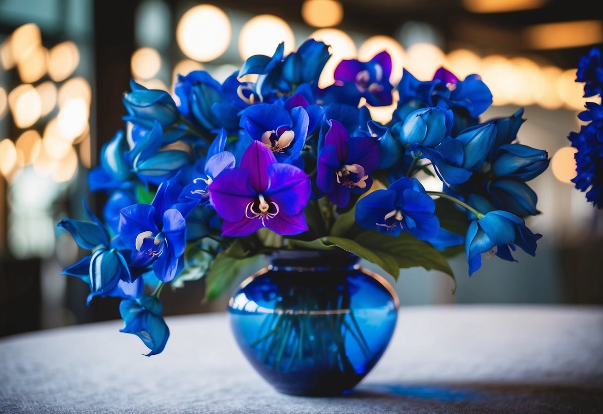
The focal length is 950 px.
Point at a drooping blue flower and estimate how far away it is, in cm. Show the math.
Pixel: (102, 261)
Edge pixels: (71, 219), (128, 296)
Span in the image = √((128 - 71)² + (296 - 219)²) = 96 px
Real span ≈ 9.0 cm
Distance from the camera = focal length · real span / span in the image = 950 · 9.0 / 96 = 89.1 cm
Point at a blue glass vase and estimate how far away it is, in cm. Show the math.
Pixel: (313, 320)
Edge pixels: (231, 324), (396, 318)
Span in the image = √((396 - 231)² + (324 - 318)²) = 165 px
Real span ≈ 16.6 cm
Distance from the camera = focal length · real span / span in the image = 950 · 16.6 / 165 = 95.6 cm
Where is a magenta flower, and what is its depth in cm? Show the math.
Pixel: (261, 195)
Edge pixels: (209, 192), (309, 197)
Span in the image = √((309 - 209)² + (197 - 192)²) = 100 px
Real span ≈ 8.8 cm
Distance from the camera = focal length · real span / span in the image = 950 · 8.8 / 100 = 83.6 cm
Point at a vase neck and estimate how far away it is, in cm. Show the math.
Pixel: (313, 259)
Edge pixels: (269, 259), (359, 259)
Span in the image = 359 - 269 = 90 px
Real span ≈ 9.1 cm
Distance from the camera = focal length · real span / span in the image = 950 · 9.1 / 90 = 96.1 cm
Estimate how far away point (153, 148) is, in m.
0.930
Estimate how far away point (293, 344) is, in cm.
94.0
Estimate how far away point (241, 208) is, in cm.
83.3
